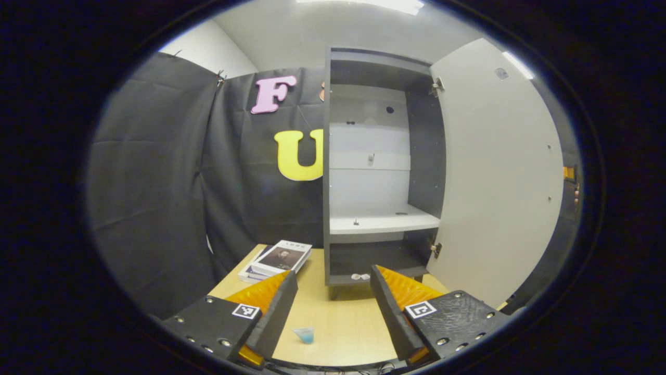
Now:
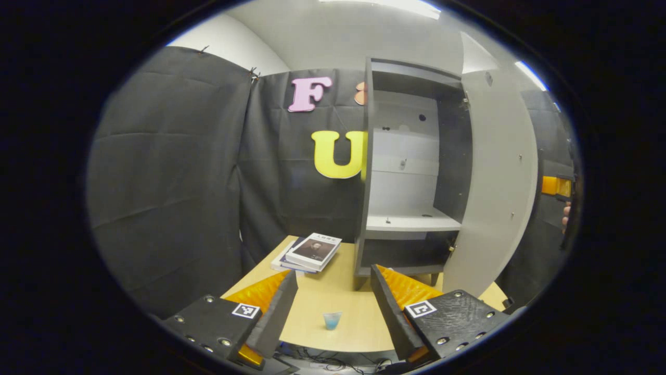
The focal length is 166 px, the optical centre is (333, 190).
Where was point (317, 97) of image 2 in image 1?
[281, 96]
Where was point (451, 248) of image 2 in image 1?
[433, 247]
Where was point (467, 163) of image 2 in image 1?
[442, 153]
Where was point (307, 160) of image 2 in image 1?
[270, 163]
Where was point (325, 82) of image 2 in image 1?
[290, 81]
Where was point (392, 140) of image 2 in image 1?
[357, 135]
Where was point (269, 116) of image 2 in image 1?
[232, 119]
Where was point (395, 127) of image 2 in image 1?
[361, 121]
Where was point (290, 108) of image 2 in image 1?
[253, 110]
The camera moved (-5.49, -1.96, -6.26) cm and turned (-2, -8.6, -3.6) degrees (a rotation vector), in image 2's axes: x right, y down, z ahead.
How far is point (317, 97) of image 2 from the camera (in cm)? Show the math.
Same point in image 1: (281, 96)
Lens distortion: too large to triangulate
Depth ≈ 95.1 cm
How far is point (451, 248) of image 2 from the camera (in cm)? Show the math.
Same point in image 1: (433, 247)
Lens distortion: too large to triangulate
Depth ≈ 46.9 cm
